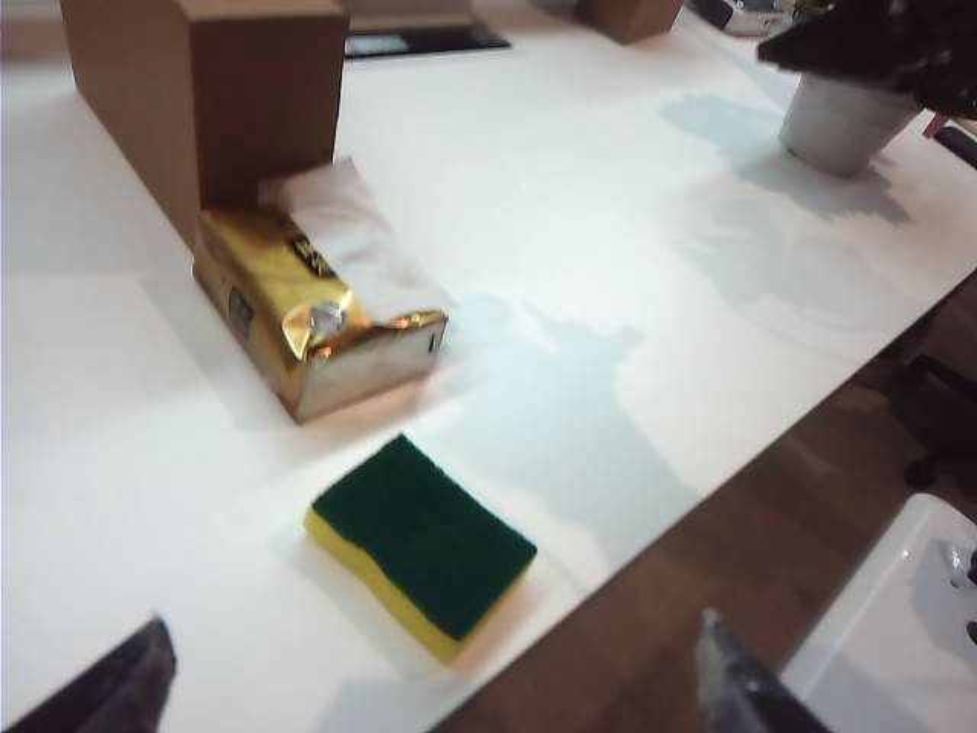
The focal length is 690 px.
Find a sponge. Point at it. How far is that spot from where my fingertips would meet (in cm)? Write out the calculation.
Where the fingertips would meet: at (433, 646), depth ≈ 9.5 cm
Sponge: at (422, 542), depth ≈ 35.1 cm
Forward = object depth − fingertip depth = 35.1 − 9.5 = 25.6 cm
Right of the fingertips ≈ -3.1 cm
Down from the fingertips ≈ 5.0 cm
Distance = √(forward² + right² + down²) = √(25.6² + (-3.1)² + 5.0²) = 26.3 cm
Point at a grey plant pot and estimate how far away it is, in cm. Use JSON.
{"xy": [846, 115], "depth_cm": 83.8}
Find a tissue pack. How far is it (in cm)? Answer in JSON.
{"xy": [312, 306], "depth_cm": 39.2}
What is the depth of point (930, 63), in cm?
36.7
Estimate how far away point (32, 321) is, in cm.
40.3
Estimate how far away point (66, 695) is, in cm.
7.8
